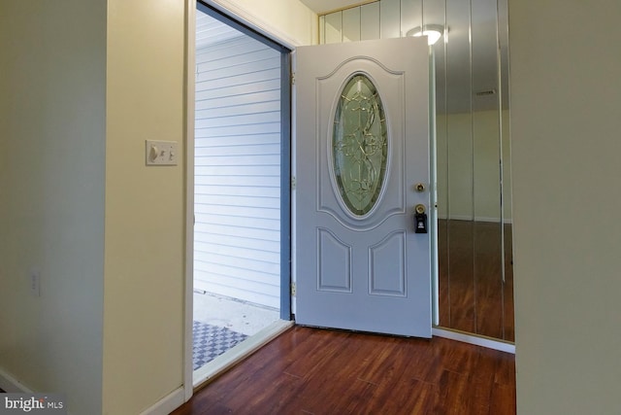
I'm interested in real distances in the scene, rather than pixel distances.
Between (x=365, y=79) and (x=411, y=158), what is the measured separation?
68 centimetres

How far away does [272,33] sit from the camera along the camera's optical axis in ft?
7.74

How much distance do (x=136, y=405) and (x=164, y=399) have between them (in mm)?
144

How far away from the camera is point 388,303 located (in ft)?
8.07

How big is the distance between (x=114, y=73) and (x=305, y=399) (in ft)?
5.64

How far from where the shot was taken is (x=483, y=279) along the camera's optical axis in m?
2.31

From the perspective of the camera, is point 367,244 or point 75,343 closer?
point 75,343

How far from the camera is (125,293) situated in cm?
146

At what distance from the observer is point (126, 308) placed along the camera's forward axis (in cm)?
146

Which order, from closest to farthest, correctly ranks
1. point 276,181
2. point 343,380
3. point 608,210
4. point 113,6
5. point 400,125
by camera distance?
point 608,210 → point 113,6 → point 343,380 → point 400,125 → point 276,181

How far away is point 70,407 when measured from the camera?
4.90ft

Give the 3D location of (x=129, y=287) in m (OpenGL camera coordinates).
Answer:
(-0.77, -0.34, -1.47)

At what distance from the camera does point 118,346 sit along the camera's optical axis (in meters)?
1.43

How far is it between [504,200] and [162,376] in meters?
2.19

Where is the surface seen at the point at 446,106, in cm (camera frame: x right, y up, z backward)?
(94, 69, -238)

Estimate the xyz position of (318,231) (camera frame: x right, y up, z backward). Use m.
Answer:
(0.06, -0.18, -2.59)

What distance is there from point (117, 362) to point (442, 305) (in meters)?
2.04

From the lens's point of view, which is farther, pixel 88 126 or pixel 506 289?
pixel 506 289

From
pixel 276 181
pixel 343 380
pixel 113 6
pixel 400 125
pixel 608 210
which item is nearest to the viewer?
pixel 608 210

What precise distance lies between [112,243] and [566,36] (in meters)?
1.56

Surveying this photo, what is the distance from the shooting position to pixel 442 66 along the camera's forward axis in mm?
2383

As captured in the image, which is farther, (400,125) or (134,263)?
(400,125)

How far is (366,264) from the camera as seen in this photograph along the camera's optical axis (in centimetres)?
250
